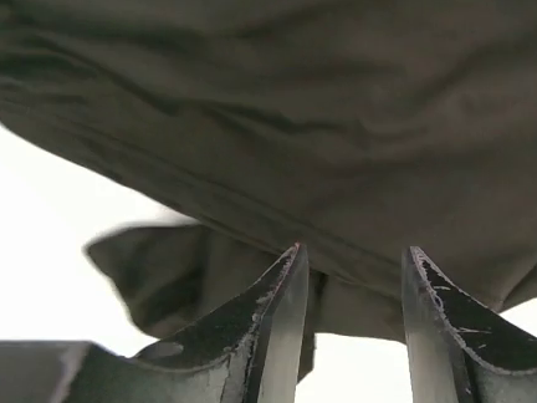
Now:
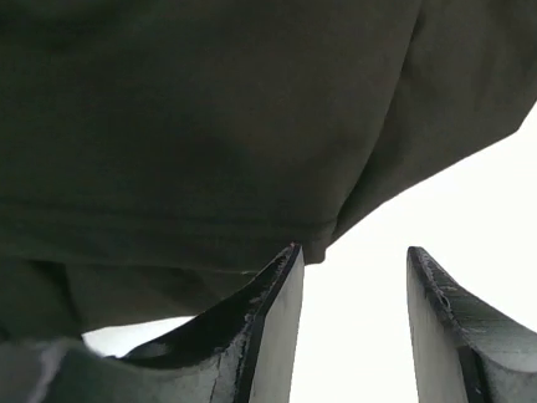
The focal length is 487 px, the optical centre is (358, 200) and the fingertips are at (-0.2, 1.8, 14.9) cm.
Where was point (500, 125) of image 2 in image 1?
out of view
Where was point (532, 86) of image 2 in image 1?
out of view
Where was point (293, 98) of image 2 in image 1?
[498, 214]
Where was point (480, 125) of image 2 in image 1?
out of view
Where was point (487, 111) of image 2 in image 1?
out of view
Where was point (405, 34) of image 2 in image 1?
out of view
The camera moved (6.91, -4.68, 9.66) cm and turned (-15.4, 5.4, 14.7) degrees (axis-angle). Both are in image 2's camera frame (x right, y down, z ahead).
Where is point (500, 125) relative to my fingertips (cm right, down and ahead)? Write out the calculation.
Same point in image 1: out of view, so can't triangulate
Depth ≈ 20.0 cm
Right of the camera = (x - centre x) × depth / focal length = (500 - 358) × 20.0 / 487 = 5.8 cm
Down from the camera = (y - centre y) × depth / focal length = (125 - 200) × 20.0 / 487 = -3.1 cm
From the fingertips = (right, down, depth) - fingertips = (5.8, -3.1, 20.0) - (-0.2, 1.8, 14.9) = (6.0, -4.9, 5.1) cm
Would the fingertips close on that exact spot? no
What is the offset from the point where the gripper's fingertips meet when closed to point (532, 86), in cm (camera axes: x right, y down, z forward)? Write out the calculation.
Same point in image 1: out of view, so can't triangulate
Depth ≈ 20.1 cm
Right of the camera = (x - centre x) × depth / focal length = (532 - 358) × 20.1 / 487 = 7.2 cm
Down from the camera = (y - centre y) × depth / focal length = (86 - 200) × 20.1 / 487 = -4.7 cm
From the fingertips = (right, down, depth) - fingertips = (7.2, -4.7, 20.1) - (-0.2, 1.8, 14.9) = (7.4, -6.5, 5.2) cm
Would the fingertips close on that exact spot? no
